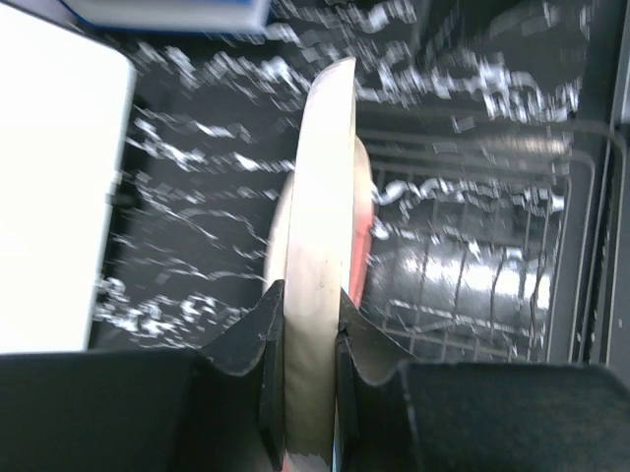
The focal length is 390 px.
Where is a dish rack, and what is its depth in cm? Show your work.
Location: (490, 208)
Endpoints: (374, 230), (591, 248)
Span in pixels = √((591 - 374)² + (248 - 230)²) = 218 px
Real span ≈ 21.9 cm
Distance from the camera = focal length · real span / span in pixels = 390 · 21.9 / 218 = 39.2 cm
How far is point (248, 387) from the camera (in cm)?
5.4
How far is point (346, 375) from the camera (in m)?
0.083
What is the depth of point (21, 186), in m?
0.425
